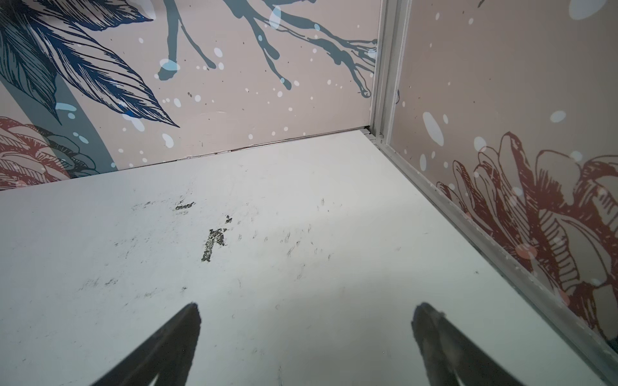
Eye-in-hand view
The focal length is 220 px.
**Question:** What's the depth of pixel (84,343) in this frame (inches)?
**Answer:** About 7.4 inches.

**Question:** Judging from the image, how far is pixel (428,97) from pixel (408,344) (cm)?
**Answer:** About 34.2 centimetres.

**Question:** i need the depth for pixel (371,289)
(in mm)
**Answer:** About 207 millimetres.

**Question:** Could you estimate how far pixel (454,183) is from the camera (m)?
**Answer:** About 0.342 metres.

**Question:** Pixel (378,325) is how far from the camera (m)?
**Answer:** About 0.184 metres.

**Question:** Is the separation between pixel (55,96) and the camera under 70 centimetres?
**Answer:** Yes.

